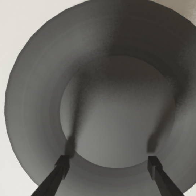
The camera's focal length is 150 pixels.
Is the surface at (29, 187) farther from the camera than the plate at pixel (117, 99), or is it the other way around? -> The surface at (29, 187).
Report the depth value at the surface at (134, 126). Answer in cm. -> 13.7 centimeters.
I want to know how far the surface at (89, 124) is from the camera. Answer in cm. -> 13.8 centimeters.
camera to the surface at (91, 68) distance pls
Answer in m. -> 0.130 meters.
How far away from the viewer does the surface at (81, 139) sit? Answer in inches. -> 5.6 inches.
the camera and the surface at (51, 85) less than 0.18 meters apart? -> Yes.
